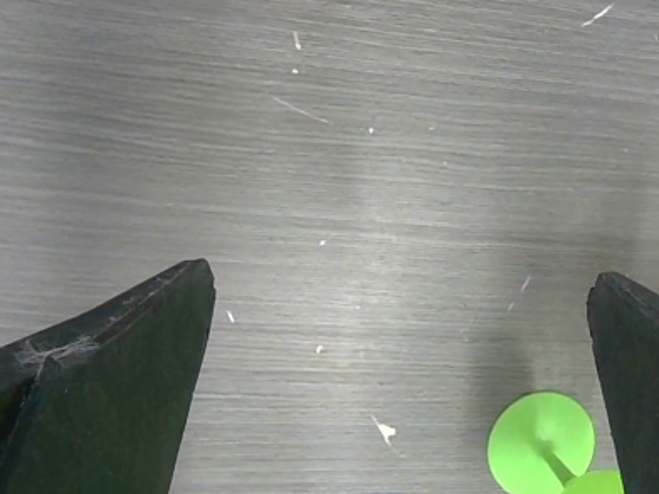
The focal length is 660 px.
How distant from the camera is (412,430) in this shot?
42.5 centimetres

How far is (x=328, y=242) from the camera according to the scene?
40.1 centimetres

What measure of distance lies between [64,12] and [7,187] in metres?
0.102

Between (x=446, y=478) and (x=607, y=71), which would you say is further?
(x=446, y=478)

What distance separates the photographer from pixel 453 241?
15.95 inches

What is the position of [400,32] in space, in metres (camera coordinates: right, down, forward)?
(0.042, -0.127, 0.381)

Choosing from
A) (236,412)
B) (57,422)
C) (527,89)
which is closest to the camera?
(57,422)

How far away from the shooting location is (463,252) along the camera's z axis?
40.7 cm

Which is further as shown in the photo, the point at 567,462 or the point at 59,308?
the point at 567,462

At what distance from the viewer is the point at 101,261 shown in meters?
0.396

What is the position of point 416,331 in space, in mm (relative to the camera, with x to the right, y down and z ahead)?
(55, 53, 414)

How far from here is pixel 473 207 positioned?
1.318 ft

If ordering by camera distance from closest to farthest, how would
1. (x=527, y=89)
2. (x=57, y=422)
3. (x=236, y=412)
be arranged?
(x=57, y=422), (x=527, y=89), (x=236, y=412)

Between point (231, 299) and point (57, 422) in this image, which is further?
point (231, 299)

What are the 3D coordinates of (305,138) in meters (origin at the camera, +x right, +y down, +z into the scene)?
(-0.014, -0.064, 0.389)

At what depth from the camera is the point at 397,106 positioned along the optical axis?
1.275ft

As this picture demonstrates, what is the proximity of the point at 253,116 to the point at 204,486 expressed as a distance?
0.744 feet

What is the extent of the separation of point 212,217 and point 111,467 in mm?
297

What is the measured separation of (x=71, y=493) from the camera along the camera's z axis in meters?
0.093

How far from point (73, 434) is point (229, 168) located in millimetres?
307

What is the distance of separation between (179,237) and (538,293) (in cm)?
22.4

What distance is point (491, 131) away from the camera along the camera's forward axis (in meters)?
0.394

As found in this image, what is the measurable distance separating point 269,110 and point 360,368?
16.7cm
